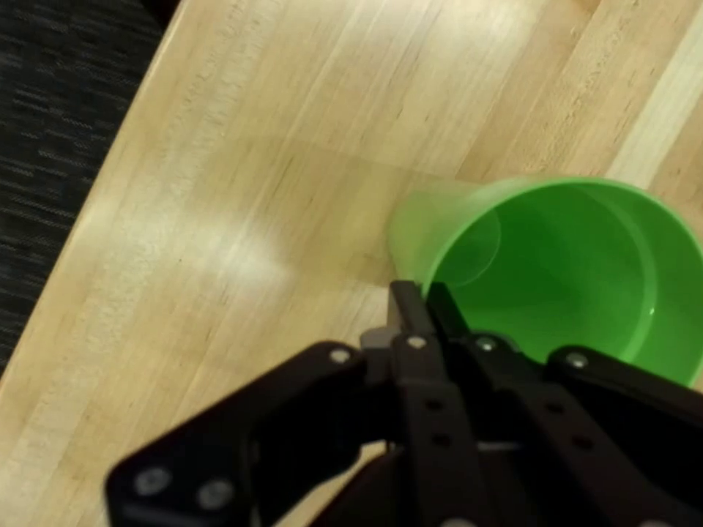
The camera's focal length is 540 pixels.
Point to a green cup, then give the depth in cm. Don't guess: give 'n/a' if it isn't shown. (561, 271), 24.2 centimetres
